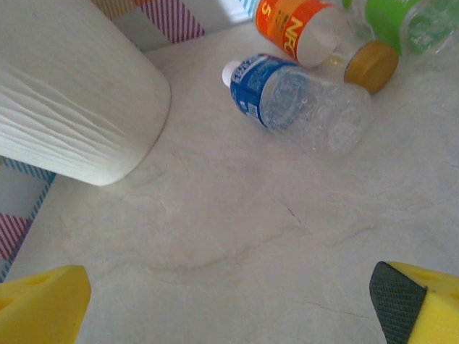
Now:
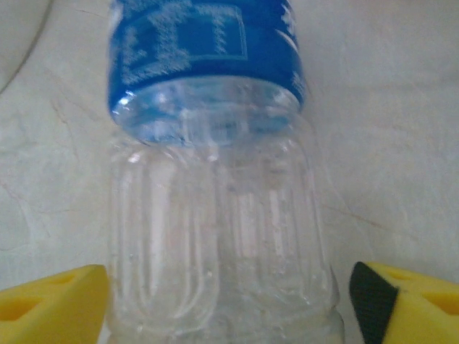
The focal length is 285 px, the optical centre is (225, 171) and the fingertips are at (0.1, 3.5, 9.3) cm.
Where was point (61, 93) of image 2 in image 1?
[176, 148]
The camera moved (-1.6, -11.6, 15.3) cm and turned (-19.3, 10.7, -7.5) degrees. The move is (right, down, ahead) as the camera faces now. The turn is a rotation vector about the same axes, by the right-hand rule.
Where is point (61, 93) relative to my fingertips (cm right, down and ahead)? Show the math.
Match in image 1: (176, 148)
Lens distortion: small
With the camera's turn undone = (176, 148) rotated by (19.3, -10.7, 7.5) degrees = (122, 29)
Disparity in y = 29 - 93 = -64 px
Pixels from centre = 29 - 171 = -142 px
Depth = (focal length * move down - pixels from centre * move ahead) / disparity = (285 * (-11.6) - (-142) * 15.3) / (-64) = (-3306 - (-2172.6)) / (-64) = -1133.4 / (-64) = 17.7 cm
Right of the camera = (x - centre x) * depth / focal length = (61 - 225) * 17.7 / 285 = -10.2 cm
Down from the camera = (y - centre y) * depth / focal length = (93 - 171) * 17.7 / 285 = -4.8 cm
Offset = (right, down, depth) - fingertips = (-10.2, -4.8, 17.7) - (0.1, 3.5, 9.3) = (-10.3, -8.3, 8.4) cm
Between the fingers? no
